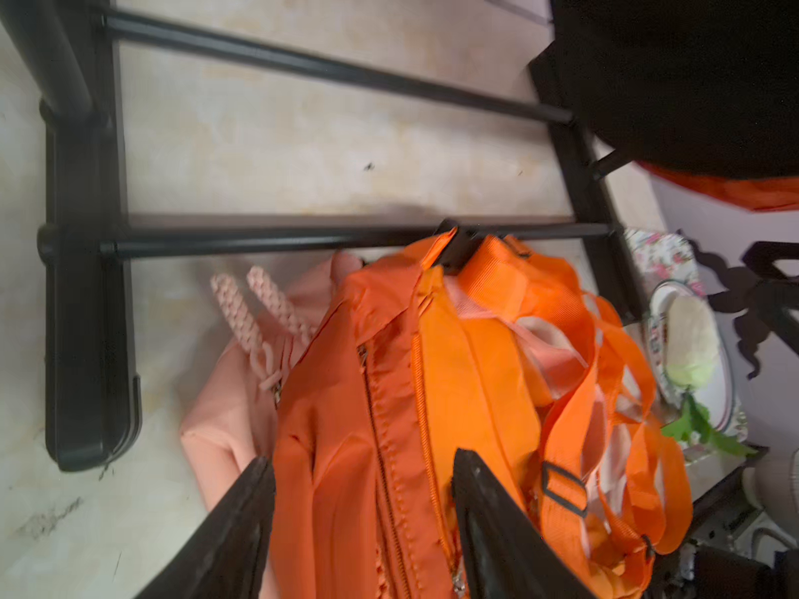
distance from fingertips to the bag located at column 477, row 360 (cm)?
Close to 22.4 centimeters.
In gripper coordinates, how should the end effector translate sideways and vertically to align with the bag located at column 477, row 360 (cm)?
Move 10.4 centimeters right and 9.8 centimeters down.
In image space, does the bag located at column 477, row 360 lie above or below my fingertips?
The bag located at column 477, row 360 appears above the fingertips in the image.
